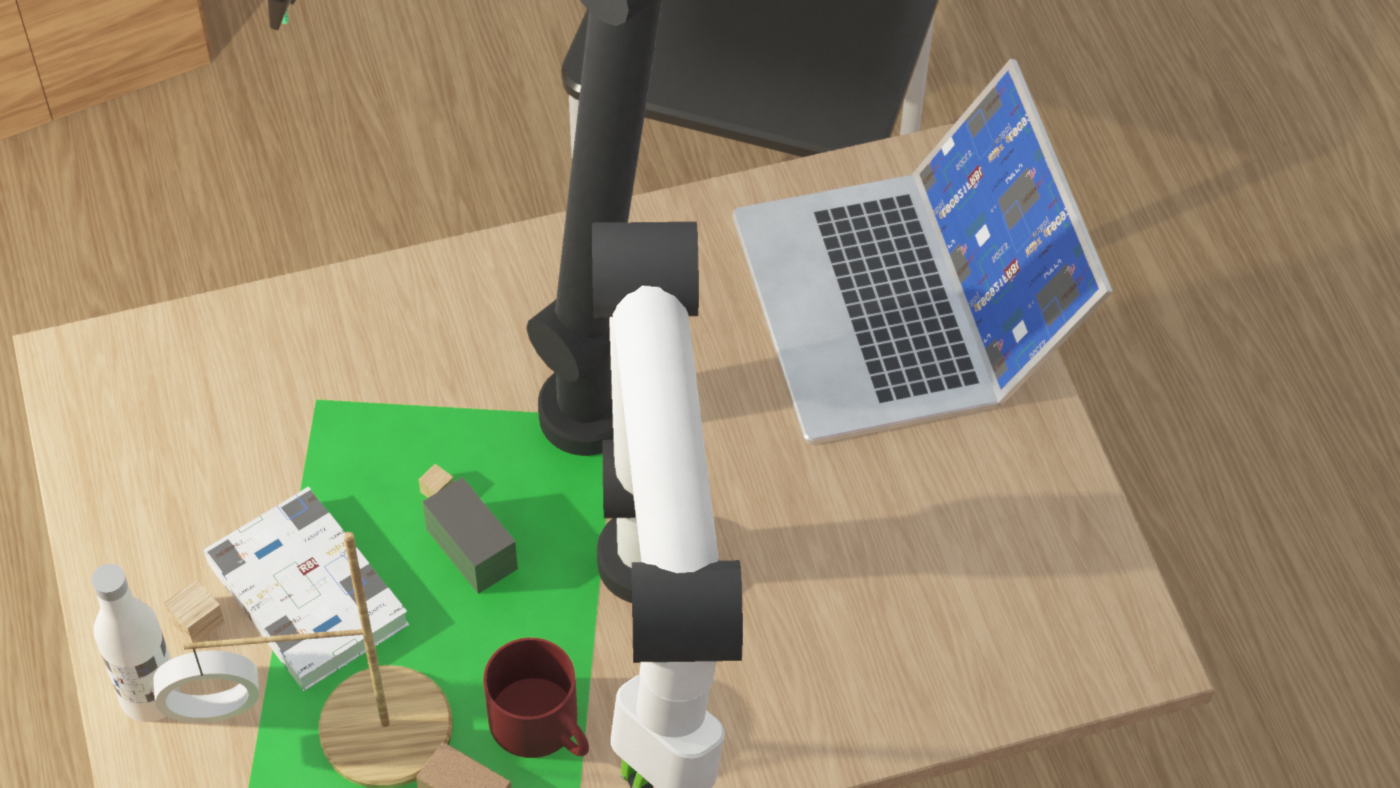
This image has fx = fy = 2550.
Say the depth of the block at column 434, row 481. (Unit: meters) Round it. 2.6
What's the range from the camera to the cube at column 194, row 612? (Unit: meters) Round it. 2.5
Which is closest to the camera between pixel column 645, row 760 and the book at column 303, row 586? pixel column 645, row 760
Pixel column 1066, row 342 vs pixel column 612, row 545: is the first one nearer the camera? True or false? False.
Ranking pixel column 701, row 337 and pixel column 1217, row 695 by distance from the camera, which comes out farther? pixel column 1217, row 695
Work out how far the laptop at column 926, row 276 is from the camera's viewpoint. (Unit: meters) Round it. 2.8
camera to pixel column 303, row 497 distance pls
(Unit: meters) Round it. 2.6
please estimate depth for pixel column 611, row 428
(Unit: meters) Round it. 2.7
